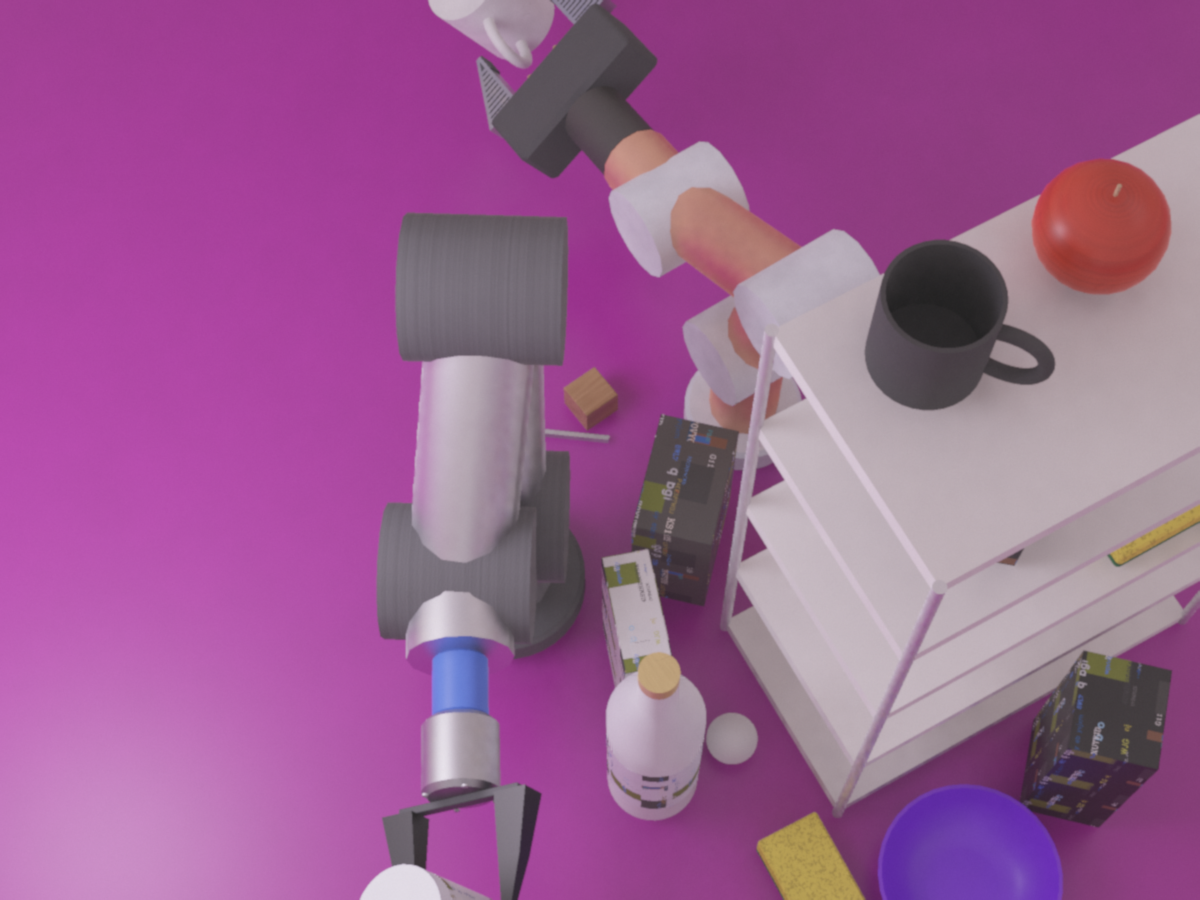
Of the block at (590,398) and the box at (1096,739), the one with the larger depth is the block.
Point (573,383) is at a depth of 1.8 metres.
For the ball at (731,738) versus point (40,13), the deeper object is point (40,13).
Taking depth into account, the block at (590,398) and the box at (1096,739) are 0.5 metres apart.
Point (1055,792) has a depth from the camera of 1.6 metres.
The straight-line distance between point (656,262) and the ball at (731,738) is 0.4 metres.
